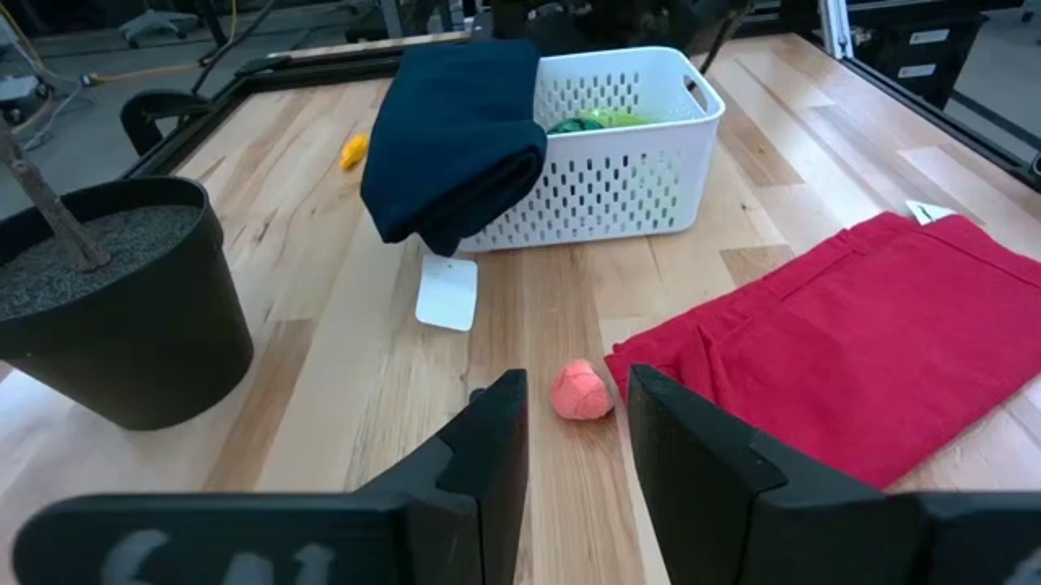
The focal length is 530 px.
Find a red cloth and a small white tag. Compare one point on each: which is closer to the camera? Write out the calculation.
Red cloth: at (866, 350), depth ~ 26.6 cm
Small white tag: at (446, 306), depth ~ 32.2 cm
Depths: 26.6 < 32.2
Closer: red cloth
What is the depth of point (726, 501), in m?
0.064
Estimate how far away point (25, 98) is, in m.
3.460
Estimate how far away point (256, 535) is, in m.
0.036
